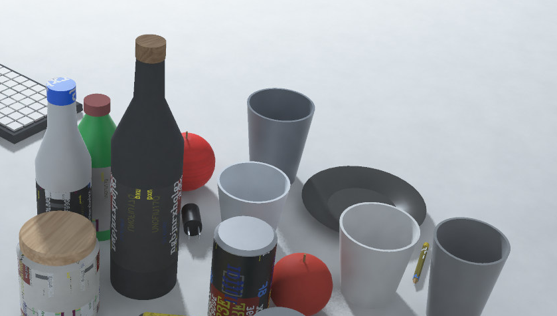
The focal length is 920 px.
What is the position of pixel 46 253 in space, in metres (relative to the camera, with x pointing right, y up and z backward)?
(-0.231, -0.094, -0.911)

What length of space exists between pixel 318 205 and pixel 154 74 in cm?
37.2

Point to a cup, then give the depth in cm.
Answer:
(370,266), 100.7 cm

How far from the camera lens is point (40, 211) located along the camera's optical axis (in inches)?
39.77

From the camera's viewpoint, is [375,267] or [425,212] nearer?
[375,267]

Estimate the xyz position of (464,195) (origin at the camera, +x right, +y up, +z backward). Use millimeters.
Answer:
(258, -52, -1270)

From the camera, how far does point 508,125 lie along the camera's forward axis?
1.452 metres

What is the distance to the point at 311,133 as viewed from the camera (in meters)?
1.368

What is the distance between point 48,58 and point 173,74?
0.668 ft

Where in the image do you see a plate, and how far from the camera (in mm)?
(357, 188), 1249 mm

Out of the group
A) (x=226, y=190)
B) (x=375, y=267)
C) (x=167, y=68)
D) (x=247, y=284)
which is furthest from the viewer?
(x=167, y=68)

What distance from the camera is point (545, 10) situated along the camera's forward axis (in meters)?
1.879

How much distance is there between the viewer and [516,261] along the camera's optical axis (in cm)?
115.5

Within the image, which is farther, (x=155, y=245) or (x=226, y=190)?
(x=226, y=190)

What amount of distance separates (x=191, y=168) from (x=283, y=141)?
0.124 m

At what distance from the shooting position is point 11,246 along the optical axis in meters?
1.079

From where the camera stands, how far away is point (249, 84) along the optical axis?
147.7 cm

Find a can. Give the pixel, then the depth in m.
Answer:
(241, 267), 0.929 m

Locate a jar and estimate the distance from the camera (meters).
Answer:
[58, 267], 0.919 meters

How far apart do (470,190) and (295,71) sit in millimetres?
396

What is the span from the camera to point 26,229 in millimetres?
940
